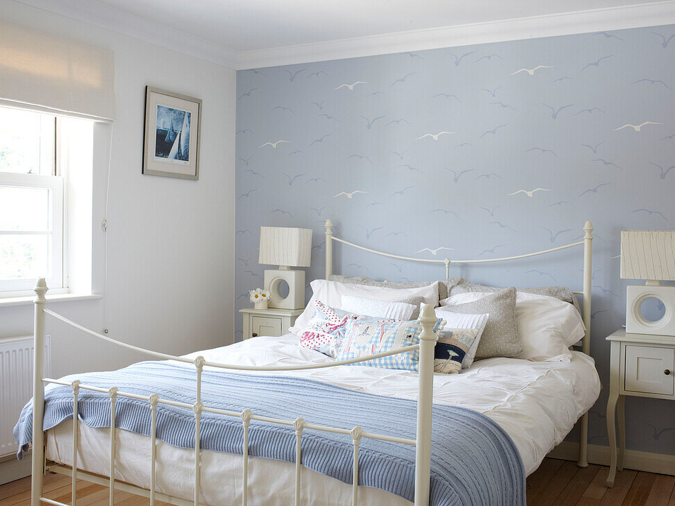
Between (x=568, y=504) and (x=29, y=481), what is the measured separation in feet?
8.30

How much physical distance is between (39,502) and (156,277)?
1.72 metres

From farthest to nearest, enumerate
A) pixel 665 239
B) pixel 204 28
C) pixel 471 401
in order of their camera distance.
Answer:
pixel 204 28, pixel 665 239, pixel 471 401

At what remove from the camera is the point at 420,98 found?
12.4 ft

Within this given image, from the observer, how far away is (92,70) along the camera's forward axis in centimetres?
333

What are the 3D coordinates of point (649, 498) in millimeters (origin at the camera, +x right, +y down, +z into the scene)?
(1437, 1132, 2856)

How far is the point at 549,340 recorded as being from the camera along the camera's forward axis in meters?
3.00

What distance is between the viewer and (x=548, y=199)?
11.3 ft

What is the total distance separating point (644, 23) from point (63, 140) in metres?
3.14

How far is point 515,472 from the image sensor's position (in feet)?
6.10

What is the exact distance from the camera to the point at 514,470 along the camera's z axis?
1859 millimetres

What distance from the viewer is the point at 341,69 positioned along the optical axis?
4.02 m

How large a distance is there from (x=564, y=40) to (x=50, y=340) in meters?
3.12

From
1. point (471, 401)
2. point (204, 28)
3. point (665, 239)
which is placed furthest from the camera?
point (204, 28)

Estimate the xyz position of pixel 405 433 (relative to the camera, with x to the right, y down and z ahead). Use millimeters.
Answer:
(192, 507, 1756)

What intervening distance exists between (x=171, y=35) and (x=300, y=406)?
8.73ft

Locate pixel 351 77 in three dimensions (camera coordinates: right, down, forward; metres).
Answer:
(0.09, -1.11, 3.99)

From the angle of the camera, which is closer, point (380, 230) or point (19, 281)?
point (19, 281)

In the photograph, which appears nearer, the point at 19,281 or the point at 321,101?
the point at 19,281

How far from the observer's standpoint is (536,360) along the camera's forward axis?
3.00 metres

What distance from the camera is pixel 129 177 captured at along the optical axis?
3624 mm

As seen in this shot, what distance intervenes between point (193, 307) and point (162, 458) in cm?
212

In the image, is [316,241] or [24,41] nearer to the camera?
[24,41]
